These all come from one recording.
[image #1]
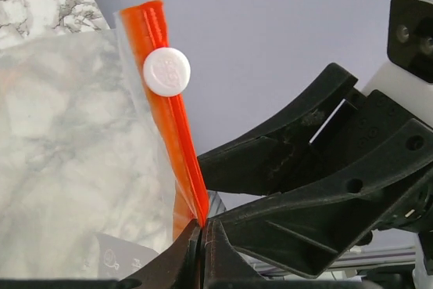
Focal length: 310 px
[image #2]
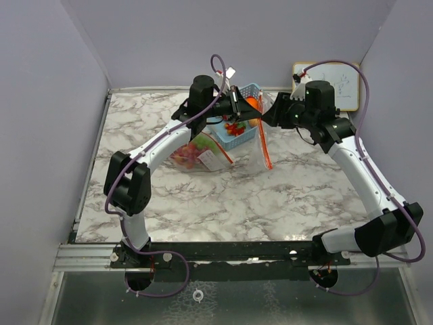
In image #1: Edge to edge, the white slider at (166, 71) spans 0.6 in.
